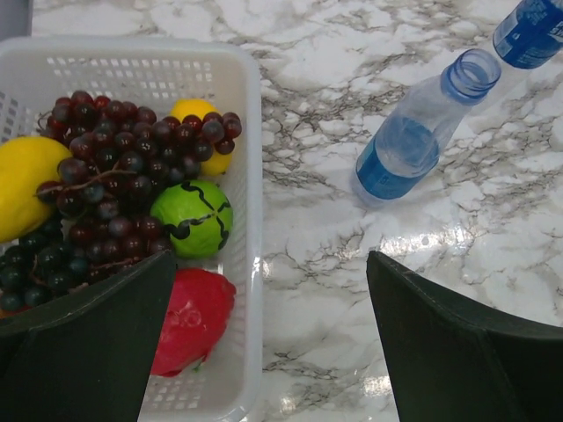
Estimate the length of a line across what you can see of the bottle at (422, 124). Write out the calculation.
Real size: about 5.2 cm
Opposite edges: (396, 105), (447, 142)
Apparent size = sqrt((447 - 396)^2 + (142 - 105)^2) = 63 px
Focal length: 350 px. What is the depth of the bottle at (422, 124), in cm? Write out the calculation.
Depth = focal length * real size / apparent size = 350 * 5.2 / 63 = 28.9 cm
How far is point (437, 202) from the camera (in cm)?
42.9
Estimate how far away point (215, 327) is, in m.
0.297
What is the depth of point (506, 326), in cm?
7.1
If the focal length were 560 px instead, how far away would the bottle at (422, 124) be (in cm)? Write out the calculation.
Depth = focal length * real size / apparent size = 560 * 5.2 / 63 = 46.2 cm
